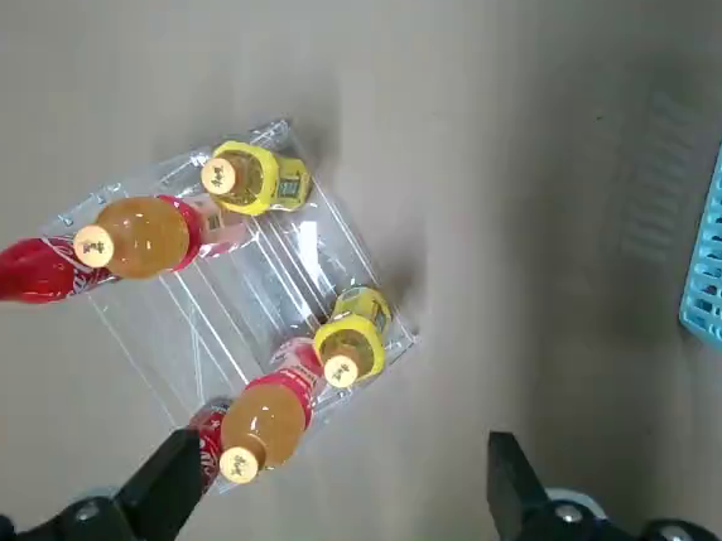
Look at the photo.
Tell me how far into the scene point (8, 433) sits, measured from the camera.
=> 0.704 metres
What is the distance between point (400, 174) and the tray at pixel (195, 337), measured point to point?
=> 0.341 metres
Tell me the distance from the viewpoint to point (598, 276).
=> 0.585 metres
